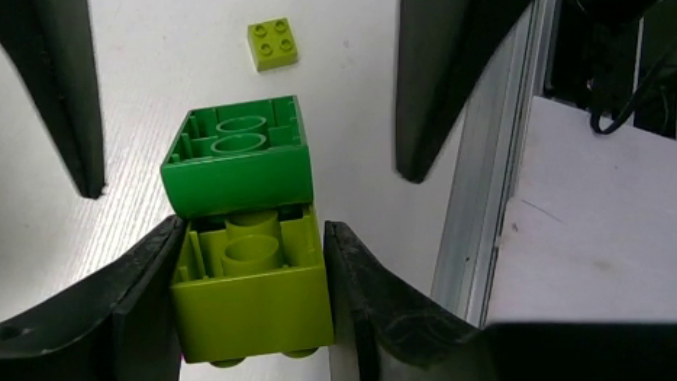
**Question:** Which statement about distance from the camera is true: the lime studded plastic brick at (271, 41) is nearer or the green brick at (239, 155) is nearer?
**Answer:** The green brick is nearer

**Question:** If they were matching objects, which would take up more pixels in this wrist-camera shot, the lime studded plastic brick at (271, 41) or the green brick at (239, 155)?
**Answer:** The green brick

